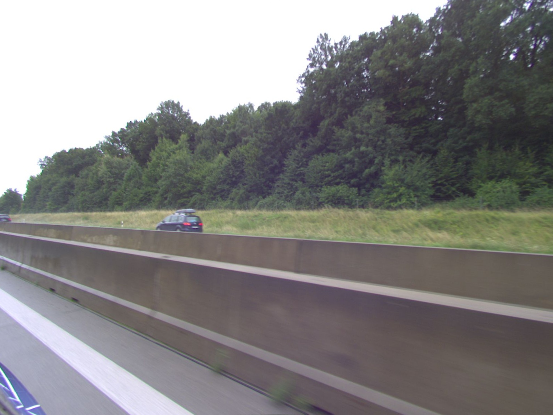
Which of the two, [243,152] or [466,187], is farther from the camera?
[243,152]

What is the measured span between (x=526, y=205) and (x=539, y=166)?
6986 mm

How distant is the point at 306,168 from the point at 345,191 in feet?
38.3

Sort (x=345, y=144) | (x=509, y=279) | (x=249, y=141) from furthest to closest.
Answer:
(x=249, y=141), (x=345, y=144), (x=509, y=279)

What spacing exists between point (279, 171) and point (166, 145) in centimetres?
3526

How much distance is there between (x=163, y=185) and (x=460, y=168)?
50.3 metres

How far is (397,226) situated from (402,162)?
21721 mm

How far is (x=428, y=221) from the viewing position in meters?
25.6

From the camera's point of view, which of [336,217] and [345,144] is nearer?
[336,217]

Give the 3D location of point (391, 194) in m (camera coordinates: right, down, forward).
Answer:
(13.24, -1.41, 39.68)

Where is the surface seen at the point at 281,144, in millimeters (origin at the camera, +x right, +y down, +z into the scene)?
(798, -10574, 59438)

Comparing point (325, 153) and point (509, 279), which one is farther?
point (325, 153)

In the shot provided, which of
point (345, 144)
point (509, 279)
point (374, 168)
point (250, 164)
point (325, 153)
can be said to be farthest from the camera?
point (250, 164)

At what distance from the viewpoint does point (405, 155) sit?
42976 millimetres

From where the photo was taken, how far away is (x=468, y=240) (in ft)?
73.0

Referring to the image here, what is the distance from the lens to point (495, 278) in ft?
13.9

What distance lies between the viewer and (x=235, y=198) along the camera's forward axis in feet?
186

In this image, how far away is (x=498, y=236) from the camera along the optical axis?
21.7 metres

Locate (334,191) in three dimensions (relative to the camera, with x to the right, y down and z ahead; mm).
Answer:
(7132, -1922, 42318)

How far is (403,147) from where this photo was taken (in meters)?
43.1

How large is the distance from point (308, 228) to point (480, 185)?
756 inches

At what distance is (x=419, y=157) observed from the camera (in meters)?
44.1

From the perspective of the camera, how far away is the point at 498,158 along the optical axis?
34971mm
